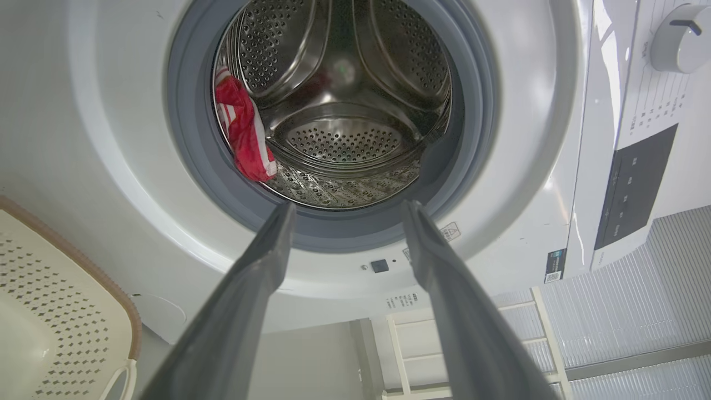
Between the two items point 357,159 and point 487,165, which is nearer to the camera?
point 487,165

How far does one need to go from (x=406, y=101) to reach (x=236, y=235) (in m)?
0.482

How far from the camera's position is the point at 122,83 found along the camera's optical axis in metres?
0.270

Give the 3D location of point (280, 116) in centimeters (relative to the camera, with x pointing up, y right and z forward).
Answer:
(19.0, -18.2, 68.0)

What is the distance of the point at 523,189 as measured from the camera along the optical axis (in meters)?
0.316

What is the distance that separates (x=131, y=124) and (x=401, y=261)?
375 millimetres

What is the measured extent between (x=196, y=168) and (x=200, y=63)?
0.120m

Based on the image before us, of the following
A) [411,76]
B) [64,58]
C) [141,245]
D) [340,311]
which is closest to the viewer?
[64,58]

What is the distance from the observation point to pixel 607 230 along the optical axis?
13.73 inches

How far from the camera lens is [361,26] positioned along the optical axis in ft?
1.841

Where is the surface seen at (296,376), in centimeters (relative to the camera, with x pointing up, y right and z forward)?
(-65.3, -20.2, 95.8)

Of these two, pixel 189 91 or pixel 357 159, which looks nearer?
pixel 189 91

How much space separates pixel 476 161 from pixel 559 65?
11.6 cm

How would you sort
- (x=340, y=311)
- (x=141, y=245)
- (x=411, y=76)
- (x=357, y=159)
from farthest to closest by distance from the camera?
1. (x=357, y=159)
2. (x=411, y=76)
3. (x=340, y=311)
4. (x=141, y=245)

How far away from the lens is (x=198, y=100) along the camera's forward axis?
0.292 m

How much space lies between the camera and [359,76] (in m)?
0.621

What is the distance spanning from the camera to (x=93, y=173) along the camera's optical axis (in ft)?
0.998

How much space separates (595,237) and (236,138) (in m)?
0.513

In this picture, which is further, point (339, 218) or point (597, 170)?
point (339, 218)

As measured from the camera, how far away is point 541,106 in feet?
0.885

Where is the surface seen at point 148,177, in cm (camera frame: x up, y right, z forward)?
(1.9, -25.0, 32.8)

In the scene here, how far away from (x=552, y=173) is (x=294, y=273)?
1.189ft

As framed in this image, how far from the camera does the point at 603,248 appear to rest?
0.365 m
